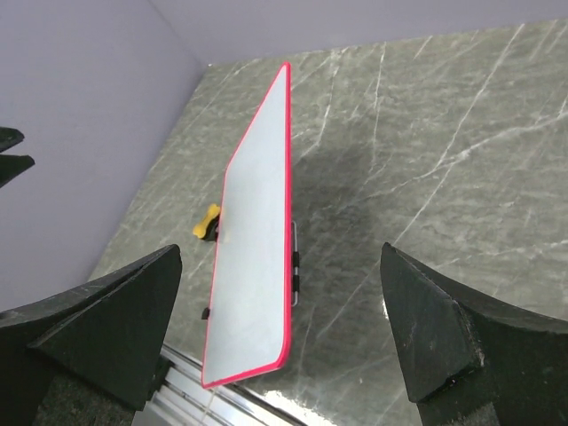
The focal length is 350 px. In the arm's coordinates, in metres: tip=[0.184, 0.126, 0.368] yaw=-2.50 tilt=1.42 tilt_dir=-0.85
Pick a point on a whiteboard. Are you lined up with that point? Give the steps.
Whiteboard: pixel (249, 323)
Where the gripper would land if it went straight down: (425, 357)
Error right in the picture ≈ -0.159 m
Error up in the picture ≈ 0.026 m
Picture right, in the arm's axes = (cos(yaw), sin(yaw)) = (cos(-2.50), sin(-2.50)) = (-0.801, -0.598)
Picture up, in the arm's axes = (-sin(yaw), cos(yaw)) = (0.598, -0.801)
Move = error right × picture right + error up × picture up = -0.159 × (-0.801, -0.598) + 0.026 × (0.598, -0.801) = (0.143, 0.074) m
Target = tip + move = (0.184, 0.126) + (0.143, 0.074) = (0.327, 0.200) m
Length of the move = √(0.143² + 0.074²) = 0.161 m
Lined up (within 0.02 m)? 0.161 ≥ 0.02, so no
